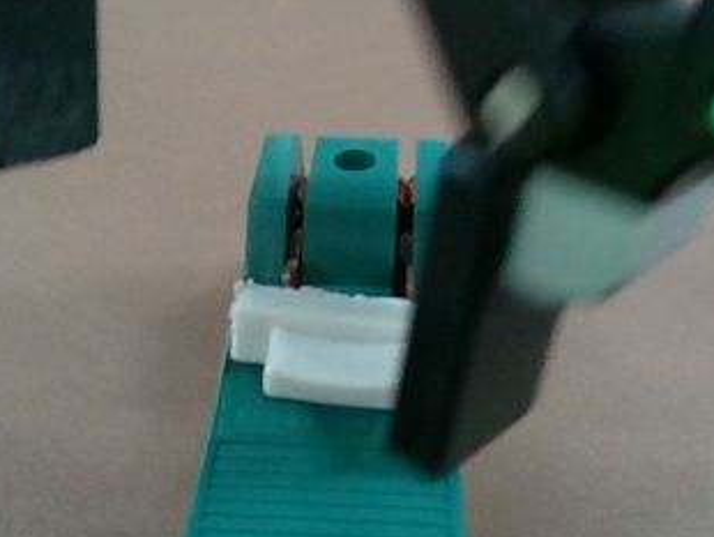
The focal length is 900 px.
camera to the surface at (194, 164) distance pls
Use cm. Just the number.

27.7

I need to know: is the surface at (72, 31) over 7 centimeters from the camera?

Yes

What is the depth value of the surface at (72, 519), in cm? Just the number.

17.1

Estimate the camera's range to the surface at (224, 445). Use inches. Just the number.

5.8

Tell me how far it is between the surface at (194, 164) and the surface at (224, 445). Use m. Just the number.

0.147

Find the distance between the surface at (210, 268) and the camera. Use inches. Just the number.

9.3

